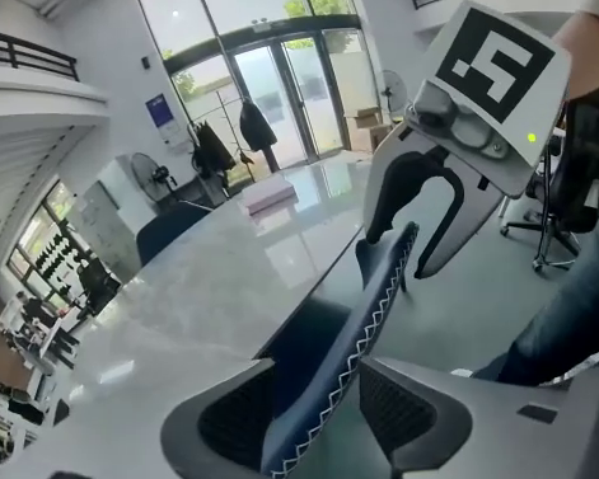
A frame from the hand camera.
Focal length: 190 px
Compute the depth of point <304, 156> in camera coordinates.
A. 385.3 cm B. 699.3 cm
A.
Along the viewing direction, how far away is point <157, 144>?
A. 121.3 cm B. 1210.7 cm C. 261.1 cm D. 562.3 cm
C.
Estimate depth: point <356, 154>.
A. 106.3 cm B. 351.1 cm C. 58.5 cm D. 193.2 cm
B.
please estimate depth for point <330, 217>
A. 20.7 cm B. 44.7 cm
B.
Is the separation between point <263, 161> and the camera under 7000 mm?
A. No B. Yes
B.
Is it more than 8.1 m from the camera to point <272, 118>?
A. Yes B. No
B.
